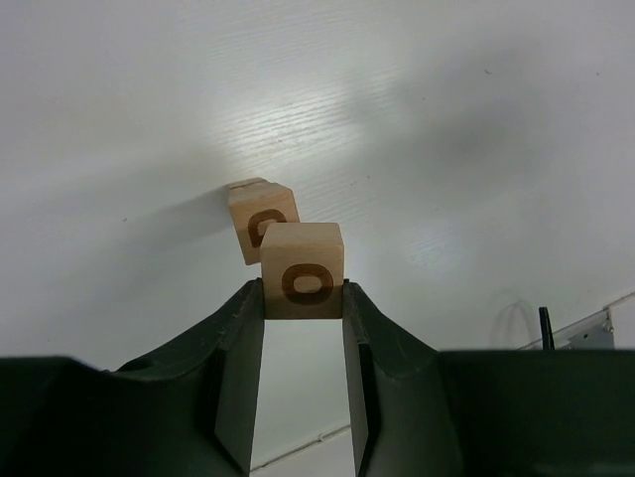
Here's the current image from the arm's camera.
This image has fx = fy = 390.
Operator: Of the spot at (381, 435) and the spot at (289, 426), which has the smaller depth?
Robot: The spot at (381, 435) is in front.
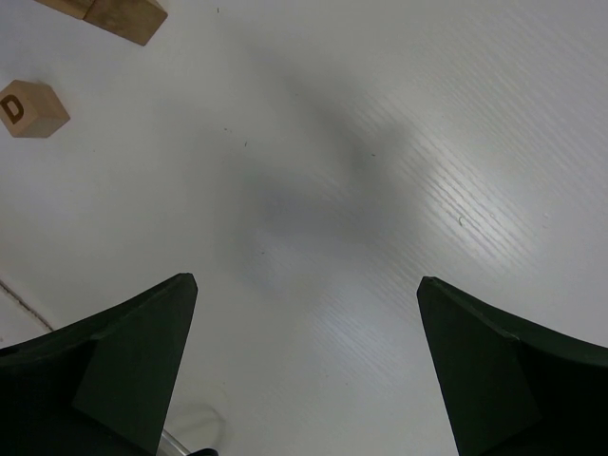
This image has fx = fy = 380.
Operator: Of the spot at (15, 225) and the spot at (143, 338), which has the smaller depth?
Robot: The spot at (143, 338) is in front.
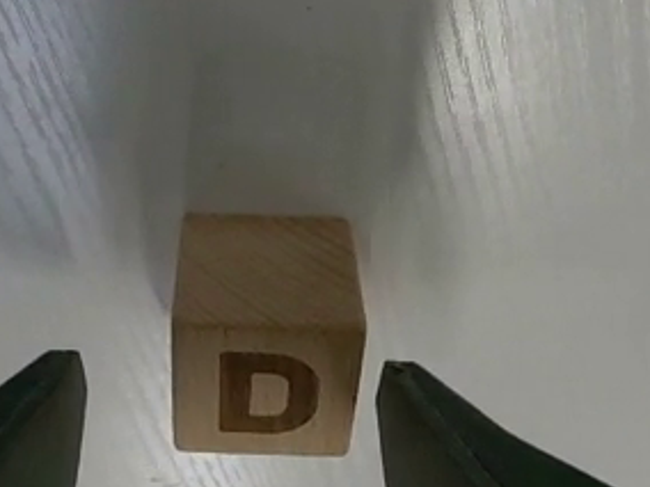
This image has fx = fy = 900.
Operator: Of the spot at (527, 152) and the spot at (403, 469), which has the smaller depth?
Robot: The spot at (403, 469) is in front.
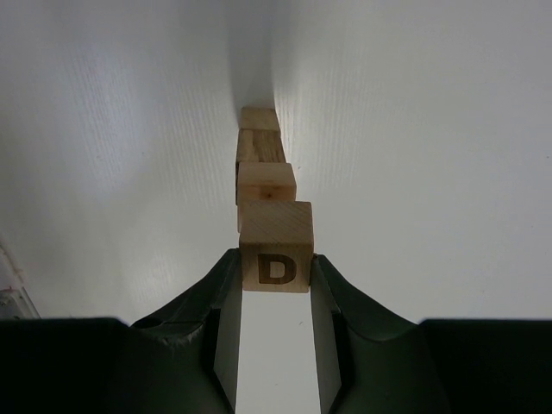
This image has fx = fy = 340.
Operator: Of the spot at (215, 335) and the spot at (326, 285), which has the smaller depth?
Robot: The spot at (215, 335) is in front.
